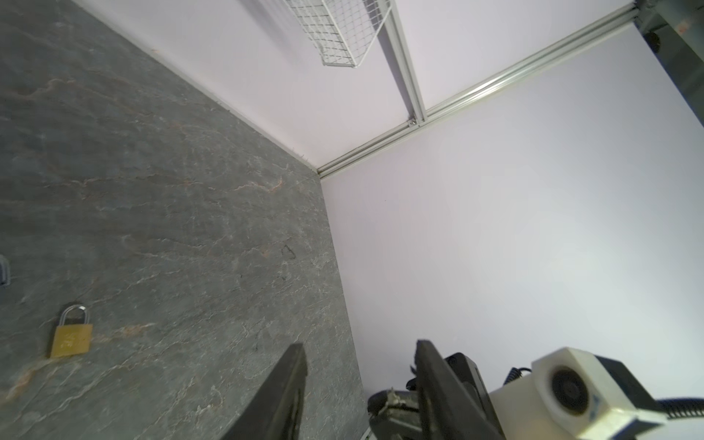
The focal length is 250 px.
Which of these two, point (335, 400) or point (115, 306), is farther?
point (335, 400)

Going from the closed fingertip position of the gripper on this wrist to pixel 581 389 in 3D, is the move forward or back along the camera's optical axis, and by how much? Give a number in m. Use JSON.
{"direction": "forward", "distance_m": 0.036}

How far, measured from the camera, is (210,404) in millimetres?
318

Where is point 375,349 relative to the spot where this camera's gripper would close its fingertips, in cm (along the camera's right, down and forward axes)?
(5.6, 30.9, 62.0)

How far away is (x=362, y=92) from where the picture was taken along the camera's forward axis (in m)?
0.661

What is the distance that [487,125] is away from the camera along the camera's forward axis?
730 millimetres

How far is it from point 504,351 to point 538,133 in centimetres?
54.4

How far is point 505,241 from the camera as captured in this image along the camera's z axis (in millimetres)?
655

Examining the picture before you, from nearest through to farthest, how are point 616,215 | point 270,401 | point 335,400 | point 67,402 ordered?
point 270,401
point 67,402
point 335,400
point 616,215

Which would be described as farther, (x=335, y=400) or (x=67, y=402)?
(x=335, y=400)

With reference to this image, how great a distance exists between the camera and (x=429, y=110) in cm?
78.0

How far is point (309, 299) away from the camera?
582 millimetres

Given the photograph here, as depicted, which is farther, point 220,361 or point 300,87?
point 300,87

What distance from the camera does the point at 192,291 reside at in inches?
13.61

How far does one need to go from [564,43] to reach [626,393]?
0.860 meters

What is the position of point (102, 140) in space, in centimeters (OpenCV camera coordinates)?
(-31.9, -8.9, 31.0)

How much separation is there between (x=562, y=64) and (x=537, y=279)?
1.827ft

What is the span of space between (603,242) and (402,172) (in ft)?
1.709

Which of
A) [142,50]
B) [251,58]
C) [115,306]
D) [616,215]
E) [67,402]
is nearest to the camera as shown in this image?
[67,402]

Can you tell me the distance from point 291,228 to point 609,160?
792mm

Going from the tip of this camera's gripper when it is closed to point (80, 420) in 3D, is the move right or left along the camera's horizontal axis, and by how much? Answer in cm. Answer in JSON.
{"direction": "left", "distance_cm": 24.7}

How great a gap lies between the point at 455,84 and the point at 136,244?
793 millimetres

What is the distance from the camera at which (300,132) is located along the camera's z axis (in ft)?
2.388

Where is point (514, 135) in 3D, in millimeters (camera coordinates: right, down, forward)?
(445, -214, 696)

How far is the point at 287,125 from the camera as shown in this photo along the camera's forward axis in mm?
691

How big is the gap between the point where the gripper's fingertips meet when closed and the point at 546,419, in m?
0.136

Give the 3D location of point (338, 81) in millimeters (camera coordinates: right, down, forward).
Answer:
(-44, -313, 615)
